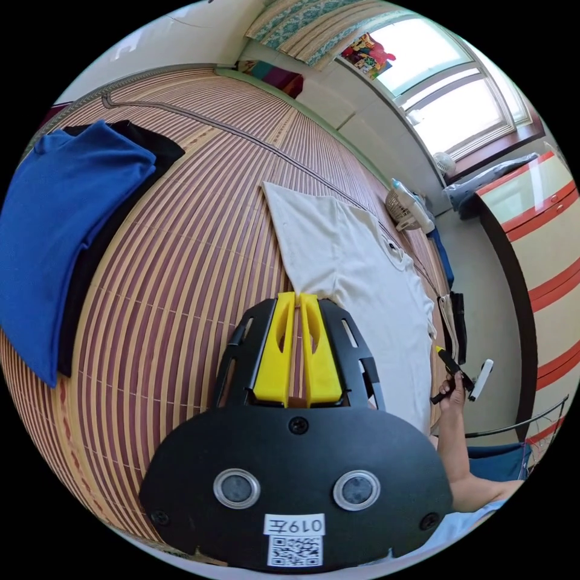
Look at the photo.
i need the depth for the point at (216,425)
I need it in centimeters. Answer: I'd estimate 4.4cm.
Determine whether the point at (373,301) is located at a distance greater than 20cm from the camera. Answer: yes
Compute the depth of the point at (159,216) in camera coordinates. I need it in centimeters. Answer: 14.5cm from the camera.
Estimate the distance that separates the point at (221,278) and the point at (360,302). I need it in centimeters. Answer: Straight line: 22.5cm.
